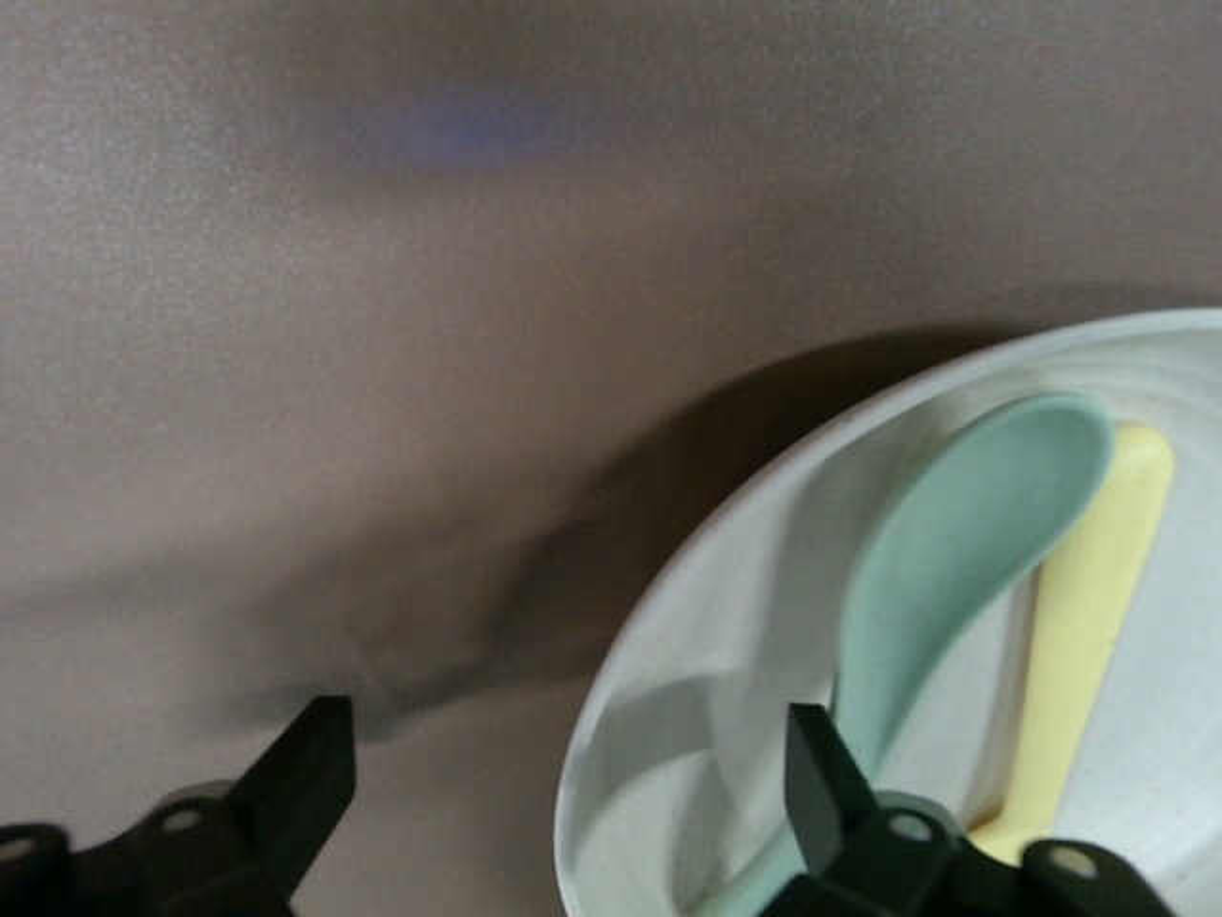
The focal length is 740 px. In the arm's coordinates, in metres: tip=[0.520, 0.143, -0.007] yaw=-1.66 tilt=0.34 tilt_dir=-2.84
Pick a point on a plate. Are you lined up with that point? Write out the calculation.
Plate: at (669, 801)
Spot straight below the gripper: (570, 746)
Error right in the image ~ 0.021 m
Error up in the image ~ -0.014 m
Image right, in the arm's axes = (cos(yaw), sin(yaw)) = (cos(-1.66), sin(-1.66)) = (-0.089, -0.996)
Image up, in the arm's axes = (-sin(yaw), cos(yaw)) = (0.996, -0.089)
Move = error right * image right + error up * image up = 0.021 * (-0.089, -0.996) + (-0.014) * (0.996, -0.089) = (-0.016, -0.020) m
New position = tip + move = (0.520, 0.143) + (-0.016, -0.020) = (0.504, 0.123) m
Length of the move = sqrt((-0.016)**2 + (-0.020)**2) = 0.026 m
Lined up (within 0.02 m)? 0.026 >= 0.02, so no
